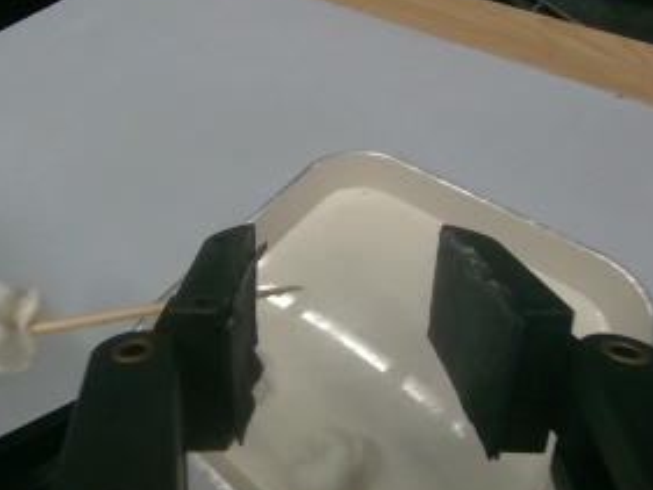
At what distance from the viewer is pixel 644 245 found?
224mm

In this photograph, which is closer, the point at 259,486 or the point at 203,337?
the point at 203,337

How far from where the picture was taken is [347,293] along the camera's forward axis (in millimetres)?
213

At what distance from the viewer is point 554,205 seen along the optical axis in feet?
0.79

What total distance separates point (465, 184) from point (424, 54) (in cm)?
11.6

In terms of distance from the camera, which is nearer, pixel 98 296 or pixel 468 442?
pixel 468 442

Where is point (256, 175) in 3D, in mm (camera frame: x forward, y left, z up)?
(263, 37, 36)

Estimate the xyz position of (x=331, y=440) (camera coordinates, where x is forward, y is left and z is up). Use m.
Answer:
(0.176, -0.001, -0.068)

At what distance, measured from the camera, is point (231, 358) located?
0.07m

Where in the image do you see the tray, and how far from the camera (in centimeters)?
(605, 272), 19.8 centimeters

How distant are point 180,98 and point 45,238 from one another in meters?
0.12

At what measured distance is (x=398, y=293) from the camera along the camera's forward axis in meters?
0.21

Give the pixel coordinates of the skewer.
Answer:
(94, 316)

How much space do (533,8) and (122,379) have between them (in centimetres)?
169.0

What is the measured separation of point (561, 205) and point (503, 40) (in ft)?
0.58

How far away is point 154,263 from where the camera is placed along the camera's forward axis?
0.23m

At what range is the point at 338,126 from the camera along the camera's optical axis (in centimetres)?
28.3

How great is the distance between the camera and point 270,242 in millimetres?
228
